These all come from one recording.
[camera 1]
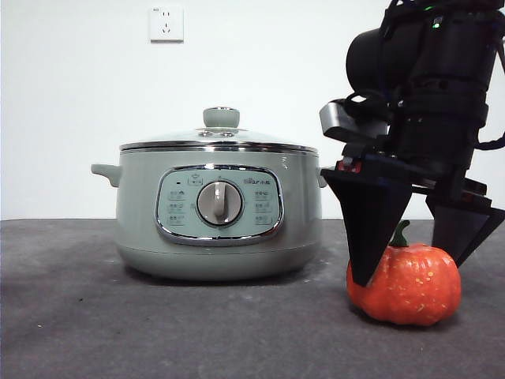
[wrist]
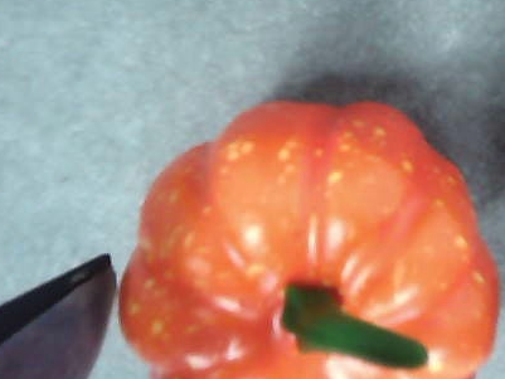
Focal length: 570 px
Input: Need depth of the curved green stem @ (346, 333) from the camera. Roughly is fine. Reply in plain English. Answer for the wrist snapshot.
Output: Somewhere near 9cm.
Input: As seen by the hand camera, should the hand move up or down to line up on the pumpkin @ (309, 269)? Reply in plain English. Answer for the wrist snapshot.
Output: It has to go up to point at the pumpkin @ (309, 269).
